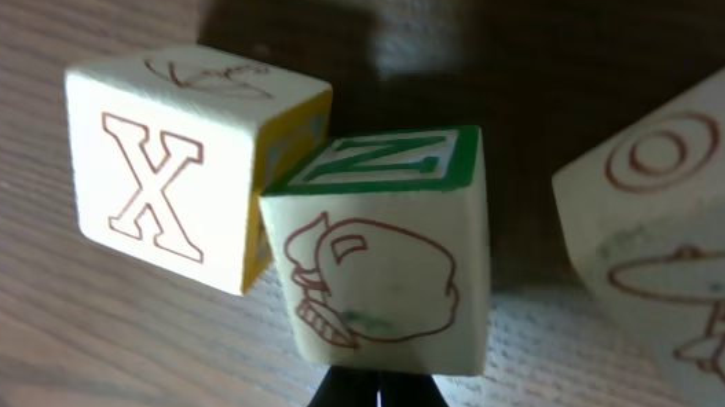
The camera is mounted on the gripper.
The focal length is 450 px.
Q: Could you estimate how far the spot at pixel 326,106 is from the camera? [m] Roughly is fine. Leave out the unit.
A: 0.08
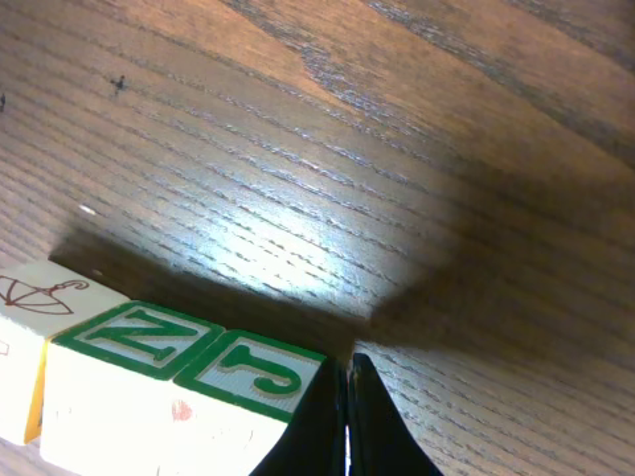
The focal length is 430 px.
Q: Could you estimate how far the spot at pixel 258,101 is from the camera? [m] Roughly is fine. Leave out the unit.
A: 0.10
